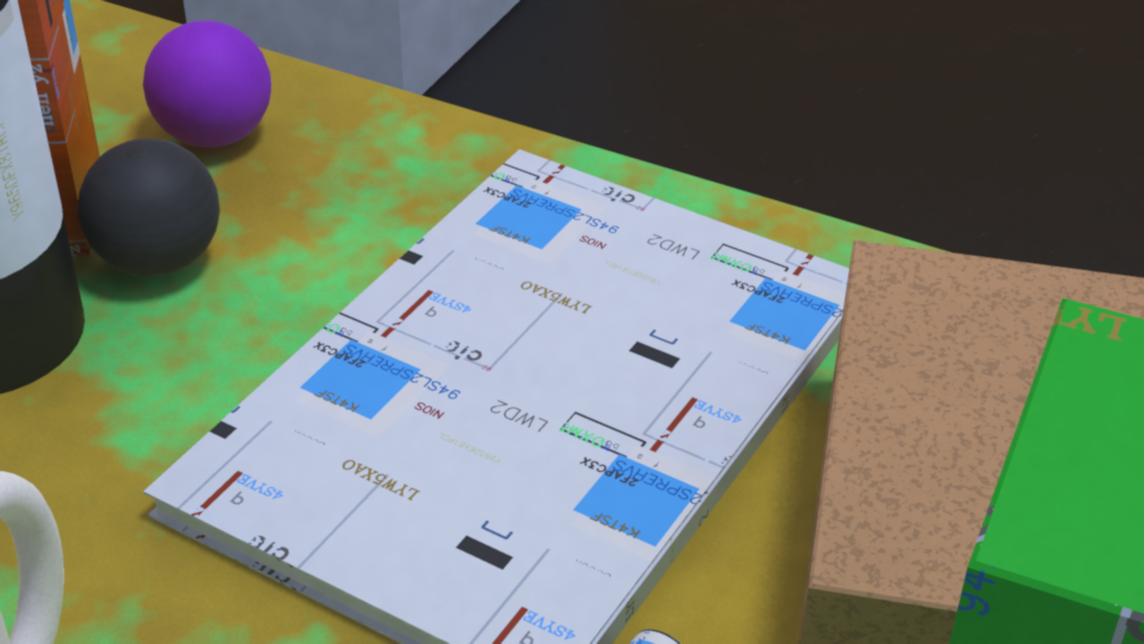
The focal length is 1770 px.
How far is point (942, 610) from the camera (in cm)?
38.9
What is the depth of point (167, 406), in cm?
51.1
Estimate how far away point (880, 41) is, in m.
1.913
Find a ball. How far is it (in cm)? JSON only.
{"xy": [206, 84], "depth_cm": 58.1}
